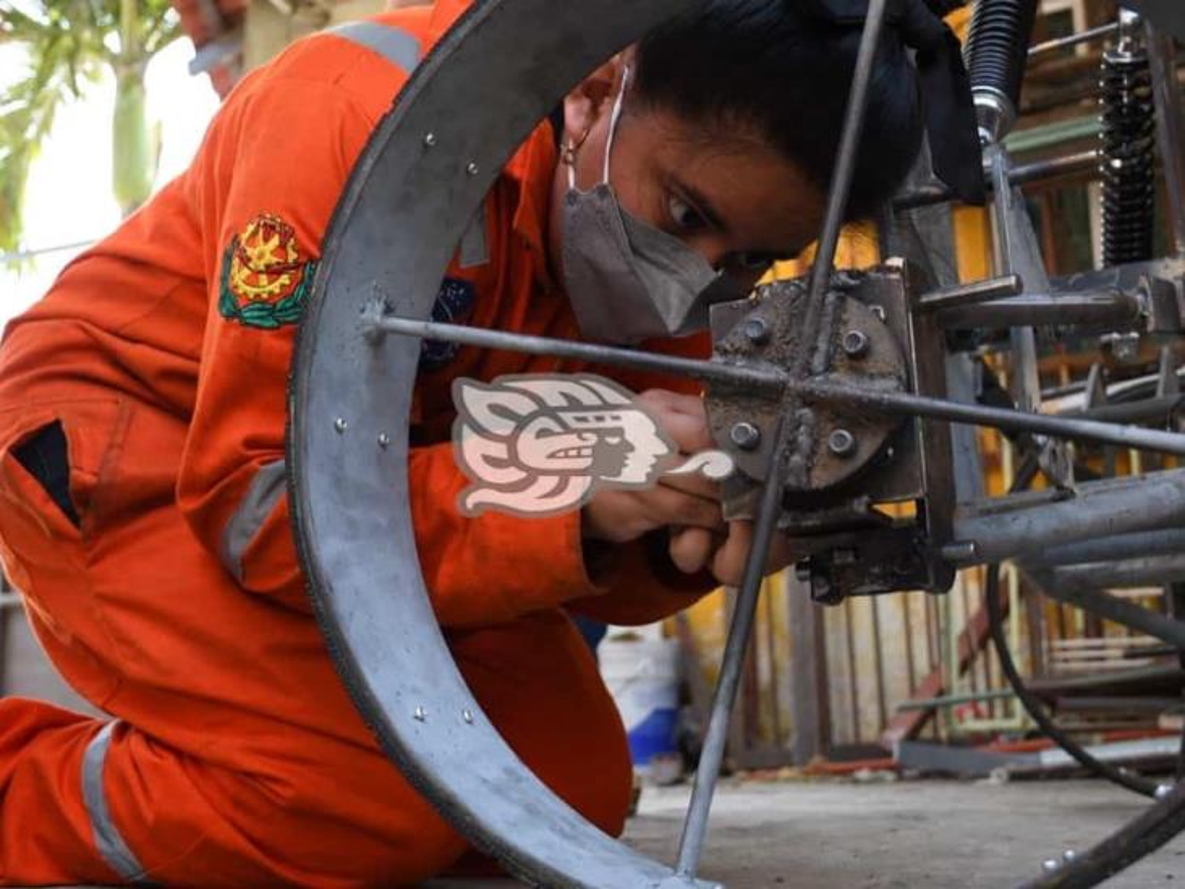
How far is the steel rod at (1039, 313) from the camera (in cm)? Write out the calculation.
Opposite edges: (939, 312), (1139, 310)
Physical span: about 15.6 cm
Span in pixels = sqrt((1139 - 939)^2 + (312 - 310)^2) = 200 px
Focal length: about 1420 px
Distance = focal length * physical span / span in pixels = 1420 * 15.6 / 200 = 110.8 cm
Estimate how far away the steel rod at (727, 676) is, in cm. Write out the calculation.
Opposite edges: (788, 421), (684, 877)
Physical span: about 29.0 cm
Span in pixels = sqrt((788 - 684)^2 + (877 - 421)^2) = 468 px
Distance = focal length * physical span / span in pixels = 1420 * 29.0 / 468 = 88.0 cm
